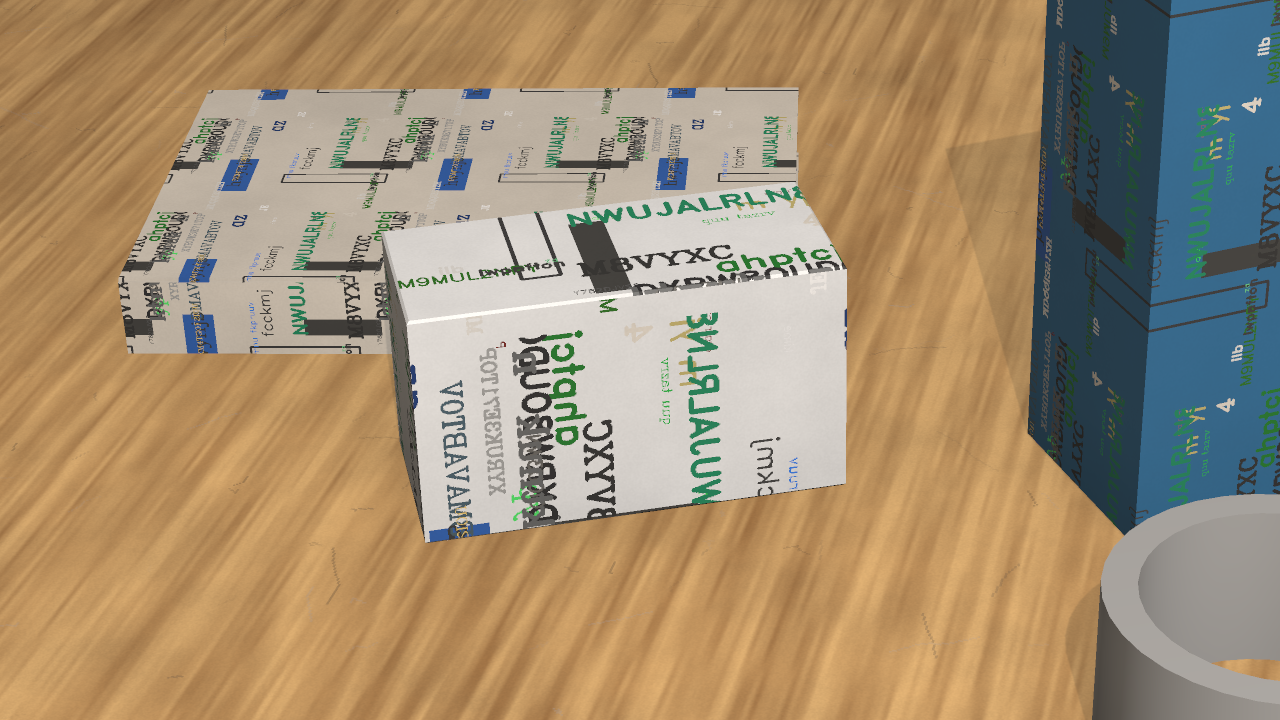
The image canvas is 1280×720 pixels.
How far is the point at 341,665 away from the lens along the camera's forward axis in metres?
0.765

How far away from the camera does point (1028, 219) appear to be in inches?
38.93

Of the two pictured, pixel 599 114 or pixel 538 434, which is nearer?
pixel 538 434

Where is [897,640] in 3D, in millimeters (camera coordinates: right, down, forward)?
(72, 79, 766)

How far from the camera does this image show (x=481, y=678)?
2.485 ft

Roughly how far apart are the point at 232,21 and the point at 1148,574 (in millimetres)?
588

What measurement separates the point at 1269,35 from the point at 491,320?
0.231 meters

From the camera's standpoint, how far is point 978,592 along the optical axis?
78.6 cm

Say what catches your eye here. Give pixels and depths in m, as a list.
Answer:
- box (617, 359): 0.799 m

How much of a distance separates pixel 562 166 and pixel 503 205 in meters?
0.036

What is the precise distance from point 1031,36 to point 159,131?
1.180ft

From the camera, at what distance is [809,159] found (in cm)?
103.8

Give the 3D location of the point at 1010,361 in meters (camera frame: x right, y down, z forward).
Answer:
(0.122, 0.001, 0.900)

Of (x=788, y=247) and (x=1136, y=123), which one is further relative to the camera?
(x=788, y=247)

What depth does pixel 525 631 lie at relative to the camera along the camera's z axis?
2.546 ft

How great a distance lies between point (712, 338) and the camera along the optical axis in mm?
802

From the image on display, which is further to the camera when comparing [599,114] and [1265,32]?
[599,114]

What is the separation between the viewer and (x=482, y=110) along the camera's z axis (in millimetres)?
1019
